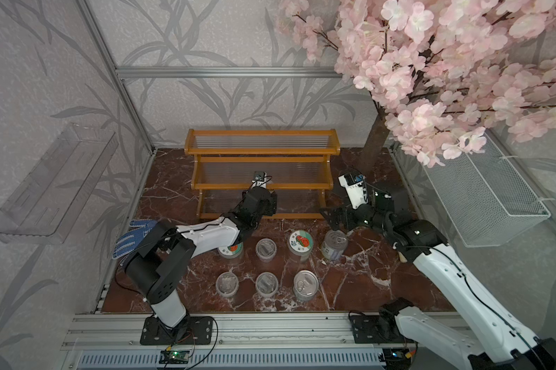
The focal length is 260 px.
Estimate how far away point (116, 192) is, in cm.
100.5
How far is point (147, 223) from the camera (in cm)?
96.8
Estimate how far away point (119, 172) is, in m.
1.024
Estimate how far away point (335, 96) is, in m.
1.072
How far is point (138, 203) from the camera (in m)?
1.050
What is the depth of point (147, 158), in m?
1.255
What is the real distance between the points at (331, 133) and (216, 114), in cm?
52.4
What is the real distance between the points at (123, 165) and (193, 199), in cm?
32.4
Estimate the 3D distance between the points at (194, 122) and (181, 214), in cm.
42.1
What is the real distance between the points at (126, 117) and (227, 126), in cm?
42.5
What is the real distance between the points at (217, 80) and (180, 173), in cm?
43.5
